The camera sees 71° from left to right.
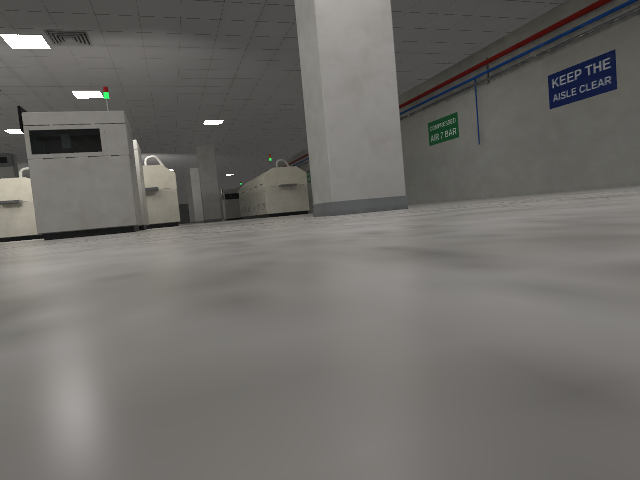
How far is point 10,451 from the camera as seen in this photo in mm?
109

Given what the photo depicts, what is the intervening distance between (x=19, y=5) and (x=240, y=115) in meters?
7.92

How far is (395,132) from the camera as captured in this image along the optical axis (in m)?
3.91

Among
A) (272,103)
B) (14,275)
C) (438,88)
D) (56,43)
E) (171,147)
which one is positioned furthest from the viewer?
(171,147)

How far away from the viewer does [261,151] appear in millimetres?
21887

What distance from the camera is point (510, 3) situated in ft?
24.51

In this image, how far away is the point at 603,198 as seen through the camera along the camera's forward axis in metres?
1.73

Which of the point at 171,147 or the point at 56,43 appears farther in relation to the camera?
the point at 171,147

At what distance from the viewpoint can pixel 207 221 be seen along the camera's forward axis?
61.319ft

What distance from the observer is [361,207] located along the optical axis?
3.83 metres

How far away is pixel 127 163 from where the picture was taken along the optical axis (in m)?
5.55

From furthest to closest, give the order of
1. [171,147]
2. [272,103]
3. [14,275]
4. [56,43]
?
[171,147], [272,103], [56,43], [14,275]

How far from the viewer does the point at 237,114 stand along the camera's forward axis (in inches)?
537.22

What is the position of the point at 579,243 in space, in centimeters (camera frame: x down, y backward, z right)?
(0.3, -41.2, 23.8)

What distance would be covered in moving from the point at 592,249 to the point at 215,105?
12.90 m

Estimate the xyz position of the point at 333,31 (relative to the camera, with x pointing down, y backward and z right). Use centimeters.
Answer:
(-172.4, -370.5, 11.2)

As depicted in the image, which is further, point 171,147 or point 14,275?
point 171,147

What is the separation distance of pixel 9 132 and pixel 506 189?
542.59 inches

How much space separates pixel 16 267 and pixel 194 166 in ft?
84.50

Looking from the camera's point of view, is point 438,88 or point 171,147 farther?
point 171,147

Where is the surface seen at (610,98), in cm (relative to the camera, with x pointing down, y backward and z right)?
(-221.3, -701.0, 454.3)

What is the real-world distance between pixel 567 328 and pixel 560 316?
0.02 m

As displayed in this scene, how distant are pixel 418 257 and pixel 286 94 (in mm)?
12133
